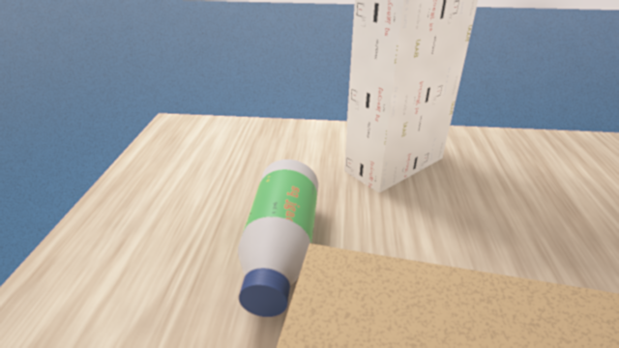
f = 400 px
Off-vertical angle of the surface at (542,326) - 90°
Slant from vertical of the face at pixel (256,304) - 0°
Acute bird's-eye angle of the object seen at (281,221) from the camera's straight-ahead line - 5°
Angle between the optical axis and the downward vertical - 56°
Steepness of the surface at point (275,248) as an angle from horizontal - 28°
